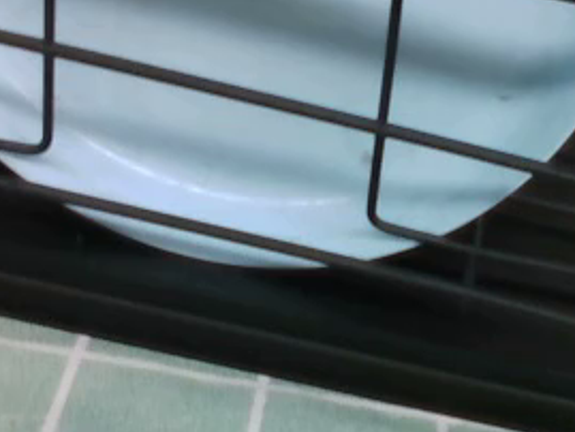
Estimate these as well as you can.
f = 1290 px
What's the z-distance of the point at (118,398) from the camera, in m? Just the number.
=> 0.343
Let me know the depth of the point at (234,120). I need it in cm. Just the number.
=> 34.5
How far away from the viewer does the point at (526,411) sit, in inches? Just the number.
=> 13.7
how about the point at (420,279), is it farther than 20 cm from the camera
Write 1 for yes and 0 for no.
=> 1
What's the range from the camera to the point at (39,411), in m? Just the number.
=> 0.336
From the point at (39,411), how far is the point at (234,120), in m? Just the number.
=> 0.091
